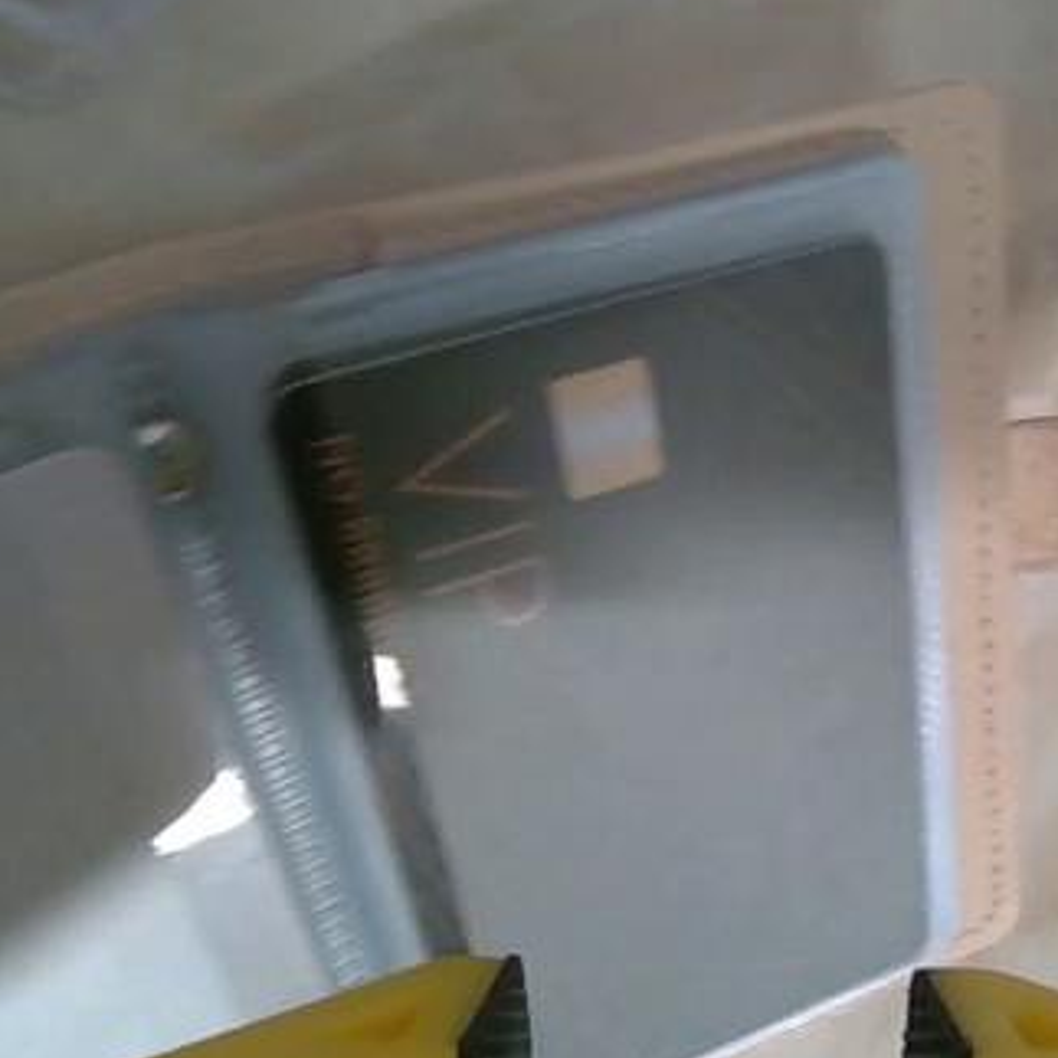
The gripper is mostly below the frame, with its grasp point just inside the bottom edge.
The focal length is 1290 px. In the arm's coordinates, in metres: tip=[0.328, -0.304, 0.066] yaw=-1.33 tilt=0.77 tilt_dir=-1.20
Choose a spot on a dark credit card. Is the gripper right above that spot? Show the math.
Dark credit card: pixel (617, 709)
Going straight down, the gripper lands at: (465, 838)
Gap right in the image ≈ 0.015 m
Gap up in the image ≈ 0.010 m
Image right, in the arm's axes = (cos(yaw), sin(yaw)) = (cos(-1.33), sin(-1.33)) = (0.238, -0.971)
Image up, in the arm's axes = (-sin(yaw), cos(yaw)) = (0.971, 0.238)
Move = gap right * image right + gap up * image up = 0.015 * (0.238, -0.971) + 0.010 * (0.971, 0.238) = (0.013, -0.012) m
Goal = tip + move = (0.328, -0.304) + (0.013, -0.012) = (0.341, -0.316) m
Length of the move = sqrt(0.013^2 + (-0.012)^2) = 0.018 m
Lined up (within 0.02 m)? 0.018 < 0.02, so yes
